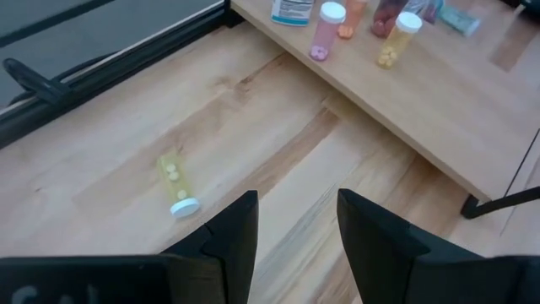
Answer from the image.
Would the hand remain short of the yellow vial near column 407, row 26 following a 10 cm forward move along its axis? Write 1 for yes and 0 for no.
1
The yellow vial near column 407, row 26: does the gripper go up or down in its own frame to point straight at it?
up
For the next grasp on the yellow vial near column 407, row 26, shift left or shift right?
right
